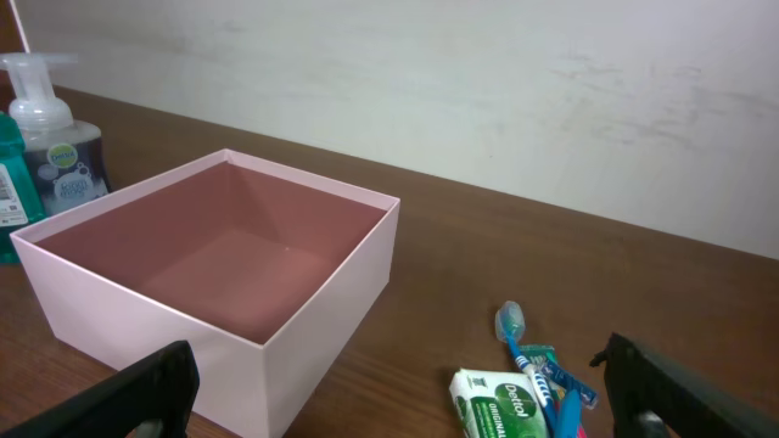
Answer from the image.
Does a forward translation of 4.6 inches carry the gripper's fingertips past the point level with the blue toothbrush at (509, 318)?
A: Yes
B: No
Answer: B: No
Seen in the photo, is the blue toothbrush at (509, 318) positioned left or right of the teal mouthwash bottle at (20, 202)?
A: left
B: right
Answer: B: right
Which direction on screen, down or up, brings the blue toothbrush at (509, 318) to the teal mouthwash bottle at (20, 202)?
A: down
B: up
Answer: B: up
